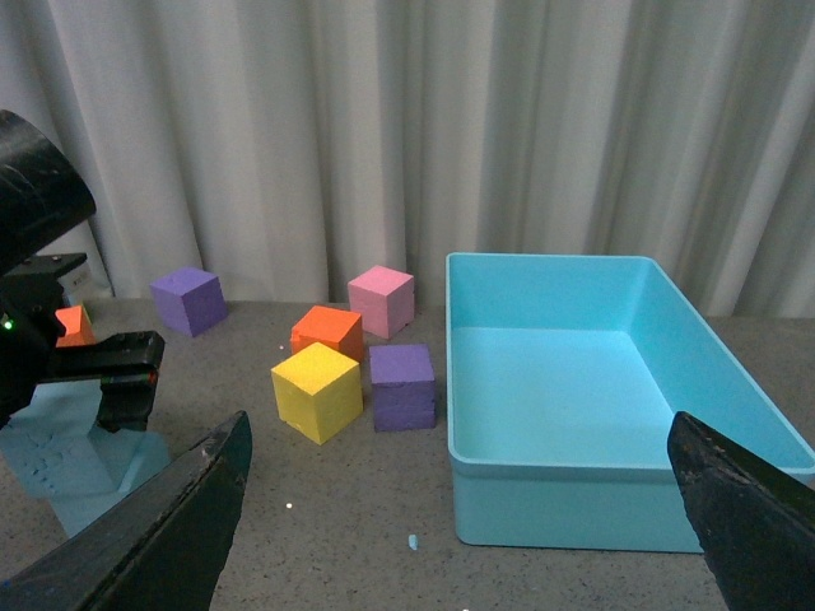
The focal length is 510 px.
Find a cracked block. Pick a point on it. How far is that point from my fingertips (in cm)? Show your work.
Where the fingertips would meet: at (448, 425), depth ≈ 10.0 cm
Cracked block: at (318, 382), depth ≈ 45.2 cm
Ahead = object depth − fingertip depth = 45.2 − 10.0 = 35.2 cm
Right of the fingertips ≈ -8.7 cm
Down from the fingertips ≈ 4.1 cm
Distance = √(ahead² + right² + down²) = √(35.2² + (-8.7)² + 4.1²) = 36.5 cm
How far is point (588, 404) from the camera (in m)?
0.519
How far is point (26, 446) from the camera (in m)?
0.316
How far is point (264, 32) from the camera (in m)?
0.541
